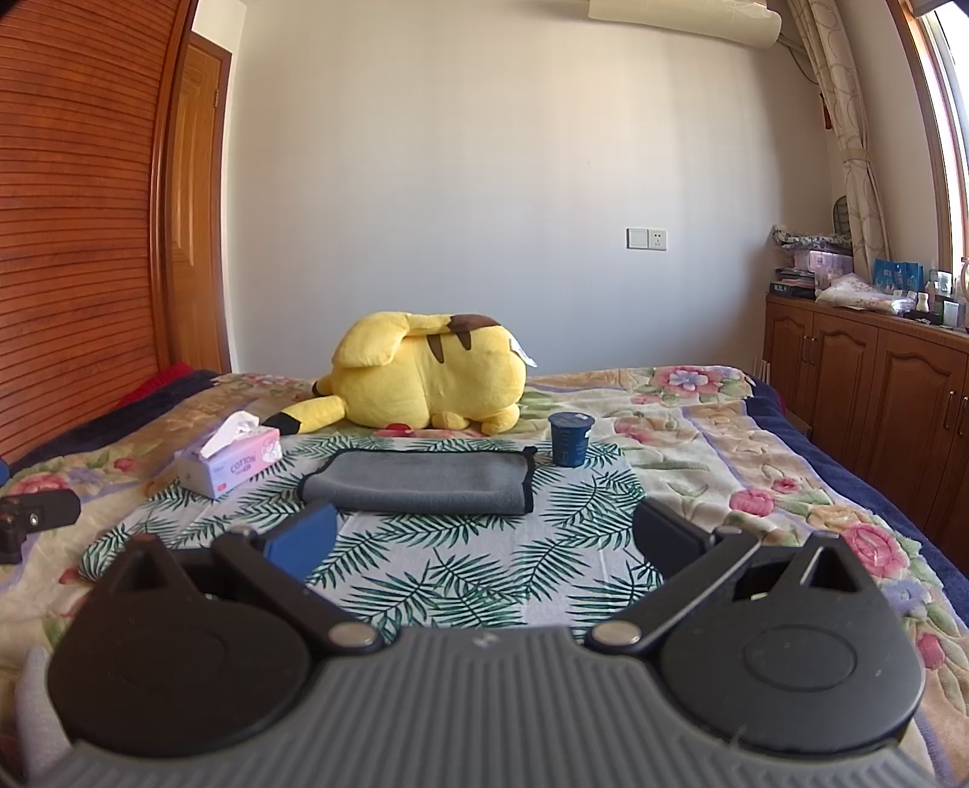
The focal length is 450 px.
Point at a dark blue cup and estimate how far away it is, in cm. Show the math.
Pixel: (570, 428)
Edge pixels: (571, 411), (571, 467)
Size in the image = 467 - 411 = 56 px
Real size ≈ 8.0 cm
Depth = focal length * real size / size in the image = 450 * 8.0 / 56 = 64.3 cm
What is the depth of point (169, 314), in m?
0.917
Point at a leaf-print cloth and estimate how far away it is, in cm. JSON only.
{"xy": [567, 562], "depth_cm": 42.0}
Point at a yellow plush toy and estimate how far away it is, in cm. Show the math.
Pixel: (415, 370)
Edge pixels: (399, 312), (399, 424)
Size in the image = 424 - 312 = 112 px
Real size ≈ 21.6 cm
Depth = focal length * real size / size in the image = 450 * 21.6 / 112 = 86.8 cm
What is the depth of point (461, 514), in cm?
51.0
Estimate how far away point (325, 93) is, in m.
1.586
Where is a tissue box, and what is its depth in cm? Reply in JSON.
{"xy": [210, 477], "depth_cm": 50.4}
